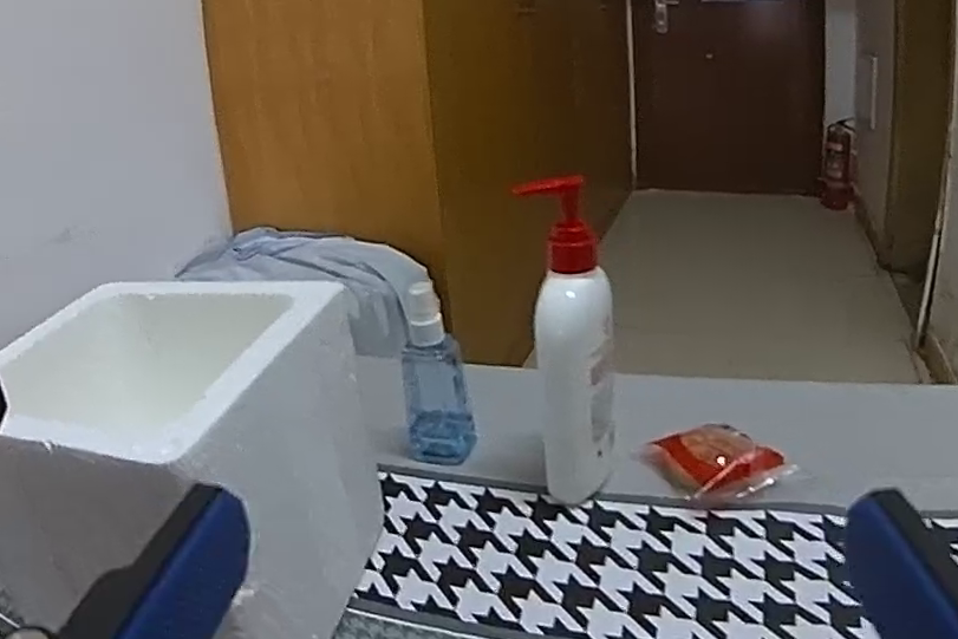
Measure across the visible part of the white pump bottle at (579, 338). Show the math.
Real size ≈ 4.6 cm
Opposite edges: (534, 344), (613, 335)
Apparent size = √((613 - 534)² + (344 - 335)²) = 80 px
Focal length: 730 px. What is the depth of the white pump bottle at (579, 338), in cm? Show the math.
Depth = focal length · real size / apparent size = 730 · 4.6 / 80 = 42.0 cm
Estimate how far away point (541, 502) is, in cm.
44.9
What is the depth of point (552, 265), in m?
0.415
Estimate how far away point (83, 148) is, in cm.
122.4
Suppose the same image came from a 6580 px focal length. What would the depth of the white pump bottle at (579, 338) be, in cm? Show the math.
Depth = focal length · real size / apparent size = 6580 · 4.6 / 80 = 378.3 cm
